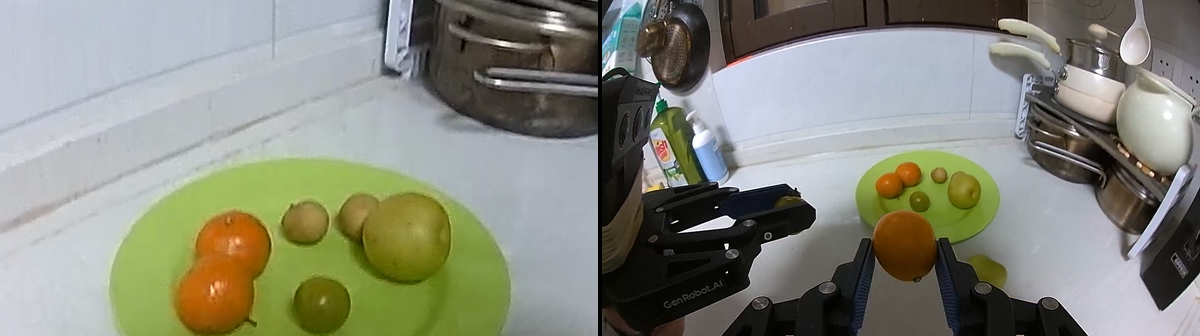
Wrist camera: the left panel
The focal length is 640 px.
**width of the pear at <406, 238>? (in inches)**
around 1.9 in

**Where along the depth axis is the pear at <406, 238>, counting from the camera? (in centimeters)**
around 33.7 cm

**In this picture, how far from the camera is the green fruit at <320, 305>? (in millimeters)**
around 311 mm

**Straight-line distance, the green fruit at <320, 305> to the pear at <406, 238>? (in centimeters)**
around 6.0 cm

